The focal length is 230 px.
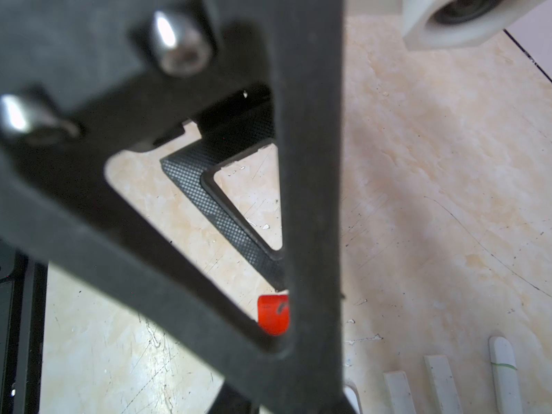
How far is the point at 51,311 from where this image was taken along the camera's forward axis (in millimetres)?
222

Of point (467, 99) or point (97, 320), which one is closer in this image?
point (97, 320)

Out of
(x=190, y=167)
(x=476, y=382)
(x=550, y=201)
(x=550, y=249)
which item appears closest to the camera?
(x=190, y=167)

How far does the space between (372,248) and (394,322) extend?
6.8cm

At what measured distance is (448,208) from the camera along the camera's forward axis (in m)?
0.270

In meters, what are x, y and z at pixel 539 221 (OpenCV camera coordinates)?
(0.306, 0.015, 0.268)

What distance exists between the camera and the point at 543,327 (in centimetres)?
23.1

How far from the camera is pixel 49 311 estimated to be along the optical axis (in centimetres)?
22.2

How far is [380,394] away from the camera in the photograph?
8.19 inches

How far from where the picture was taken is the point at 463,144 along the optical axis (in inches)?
11.88

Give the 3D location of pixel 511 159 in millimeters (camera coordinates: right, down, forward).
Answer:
(304, -58, 296)

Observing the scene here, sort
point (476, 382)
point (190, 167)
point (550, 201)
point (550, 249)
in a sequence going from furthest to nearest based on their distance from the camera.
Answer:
point (550, 201), point (550, 249), point (476, 382), point (190, 167)

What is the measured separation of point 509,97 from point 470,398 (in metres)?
0.370

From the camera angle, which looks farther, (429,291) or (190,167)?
(429,291)

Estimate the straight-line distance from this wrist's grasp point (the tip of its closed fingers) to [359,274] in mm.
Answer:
169

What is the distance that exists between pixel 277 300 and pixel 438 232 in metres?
0.247

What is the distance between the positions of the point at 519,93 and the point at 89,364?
61.1 cm

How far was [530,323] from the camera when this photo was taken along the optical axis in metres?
0.232

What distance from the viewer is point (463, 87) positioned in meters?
0.337

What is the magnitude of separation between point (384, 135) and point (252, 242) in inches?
10.62

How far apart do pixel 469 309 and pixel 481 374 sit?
5.0 cm

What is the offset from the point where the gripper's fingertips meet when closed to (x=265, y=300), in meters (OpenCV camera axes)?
(-0.005, -0.013, -0.003)

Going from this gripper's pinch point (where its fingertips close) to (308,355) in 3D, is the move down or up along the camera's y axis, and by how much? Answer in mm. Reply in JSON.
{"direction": "up", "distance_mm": 18}

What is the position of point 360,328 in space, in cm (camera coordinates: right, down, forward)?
(8.1, 10.8, 22.5)

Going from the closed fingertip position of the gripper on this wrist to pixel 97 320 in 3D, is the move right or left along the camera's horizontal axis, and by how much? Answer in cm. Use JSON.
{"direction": "left", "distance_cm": 16.8}

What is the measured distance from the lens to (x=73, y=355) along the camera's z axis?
211 mm

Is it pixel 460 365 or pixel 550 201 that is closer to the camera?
pixel 460 365
